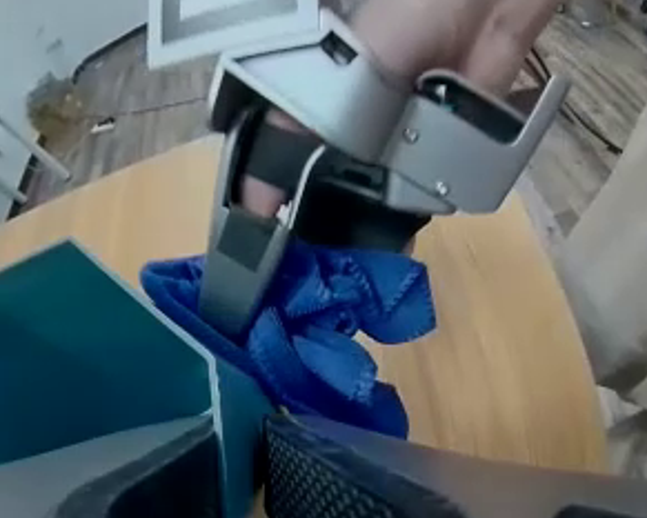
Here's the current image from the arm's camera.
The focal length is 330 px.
[request] depth of the point at (3, 394)
Give it in inches.
[reply] 5.2 inches
[request] Find the distance between the point at (78, 334) and the camera. Give it in inches.
[reply] 6.1 inches
[request] Let me know the depth of the point at (18, 5). Give it in inches.
[reply] 77.4 inches
[request] Looking at this photo, would you say the point at (334, 185) is nearer to the camera than the point at (263, 265)? Return a boolean.
[reply] false
[request] The point at (490, 136) — depth (inches)?
[reply] 5.2 inches
